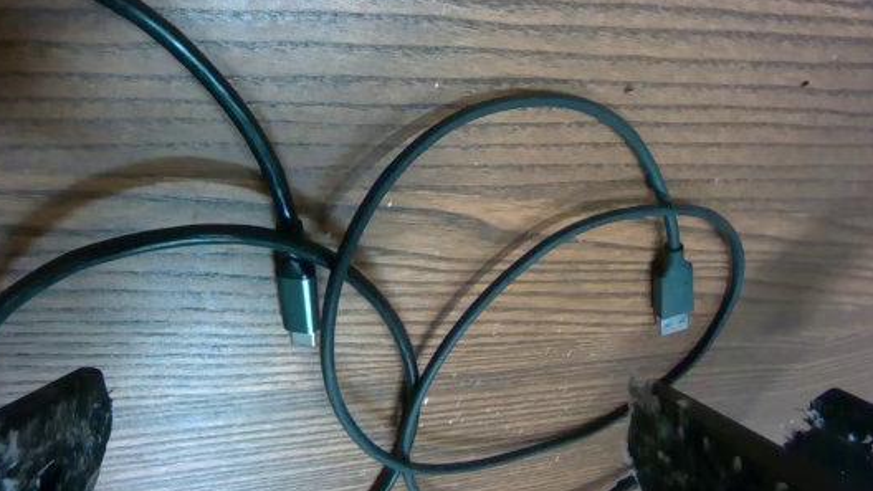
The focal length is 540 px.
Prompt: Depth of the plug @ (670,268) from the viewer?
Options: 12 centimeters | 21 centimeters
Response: 21 centimeters

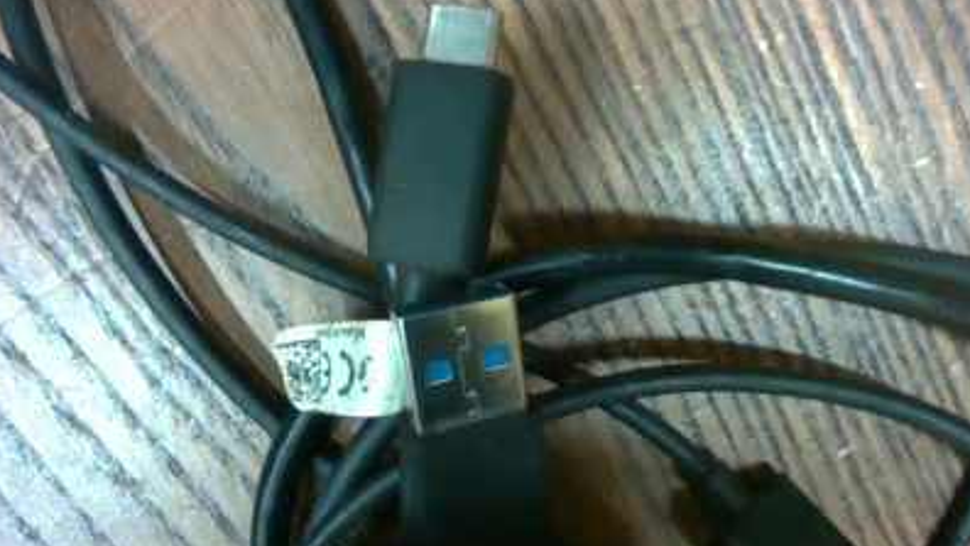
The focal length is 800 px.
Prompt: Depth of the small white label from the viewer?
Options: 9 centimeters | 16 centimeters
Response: 9 centimeters

